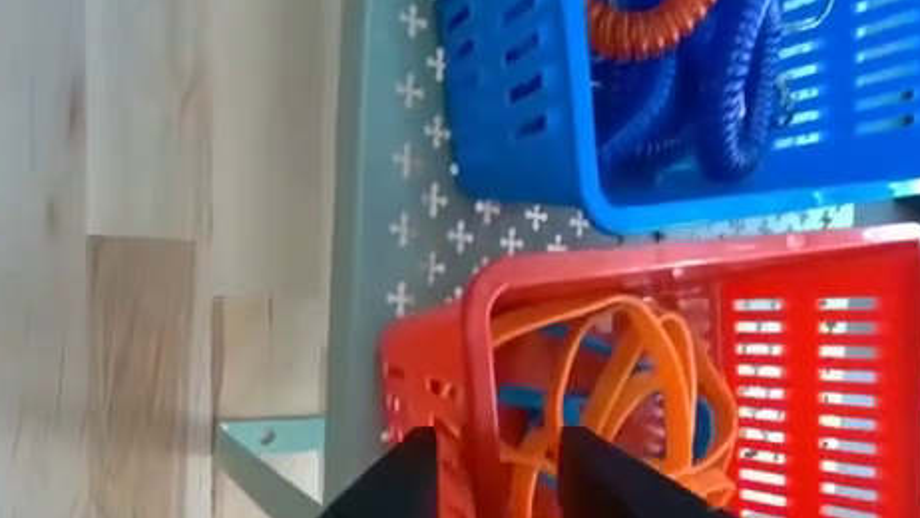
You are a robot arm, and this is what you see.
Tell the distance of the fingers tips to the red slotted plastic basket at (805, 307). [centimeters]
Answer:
About 11.7 cm.
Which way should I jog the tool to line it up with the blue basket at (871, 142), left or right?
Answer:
Right!
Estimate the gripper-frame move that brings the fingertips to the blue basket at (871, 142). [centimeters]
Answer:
Right 12.0 cm, then up 4.3 cm, then forward 11.1 cm.
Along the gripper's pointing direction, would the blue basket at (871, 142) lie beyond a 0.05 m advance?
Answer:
yes
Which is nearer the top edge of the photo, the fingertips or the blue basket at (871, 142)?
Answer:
The blue basket at (871, 142).
